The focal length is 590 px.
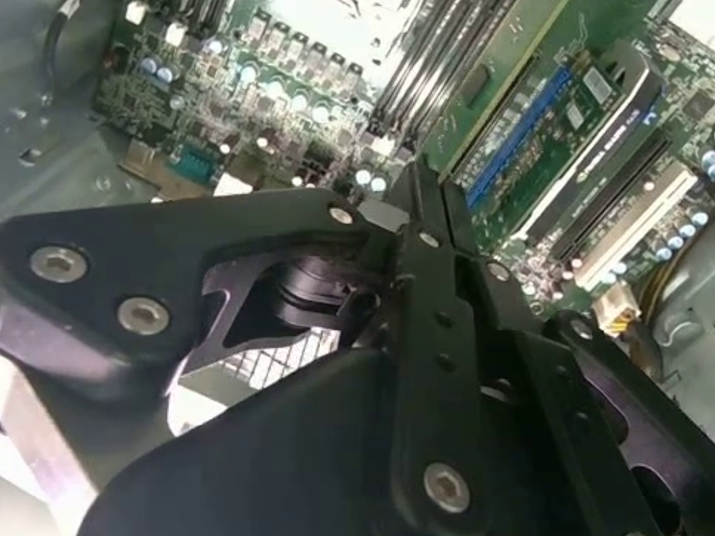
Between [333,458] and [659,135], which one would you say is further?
[659,135]

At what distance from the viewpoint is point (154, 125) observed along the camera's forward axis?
1.059 feet

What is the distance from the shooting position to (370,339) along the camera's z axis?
0.104 m

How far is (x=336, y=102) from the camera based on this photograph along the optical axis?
0.992ft

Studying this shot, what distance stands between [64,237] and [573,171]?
7.95 inches

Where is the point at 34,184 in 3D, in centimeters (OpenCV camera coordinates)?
(-12.9, -3.4, 23.8)

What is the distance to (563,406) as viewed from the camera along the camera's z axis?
0.088 metres

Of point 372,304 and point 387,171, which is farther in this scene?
point 387,171

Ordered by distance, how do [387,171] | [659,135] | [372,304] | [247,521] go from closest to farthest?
[247,521], [372,304], [659,135], [387,171]

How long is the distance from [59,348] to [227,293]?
0.032 m

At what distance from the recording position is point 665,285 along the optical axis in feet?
1.080

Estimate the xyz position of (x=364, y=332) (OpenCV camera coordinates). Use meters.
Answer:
(0.001, 0.012, 0.110)

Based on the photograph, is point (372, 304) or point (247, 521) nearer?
point (247, 521)

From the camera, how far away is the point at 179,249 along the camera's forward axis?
0.089 m

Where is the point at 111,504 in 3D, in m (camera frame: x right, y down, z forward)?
(-0.023, 0.023, 0.059)

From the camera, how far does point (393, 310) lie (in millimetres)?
100

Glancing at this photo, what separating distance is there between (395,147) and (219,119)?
9.8 centimetres

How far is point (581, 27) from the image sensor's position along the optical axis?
0.263 metres

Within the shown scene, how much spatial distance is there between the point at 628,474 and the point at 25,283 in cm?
8.2

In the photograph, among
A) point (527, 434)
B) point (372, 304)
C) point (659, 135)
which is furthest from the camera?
point (659, 135)

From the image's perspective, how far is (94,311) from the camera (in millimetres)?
73

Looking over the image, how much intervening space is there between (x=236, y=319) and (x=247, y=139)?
0.763 feet
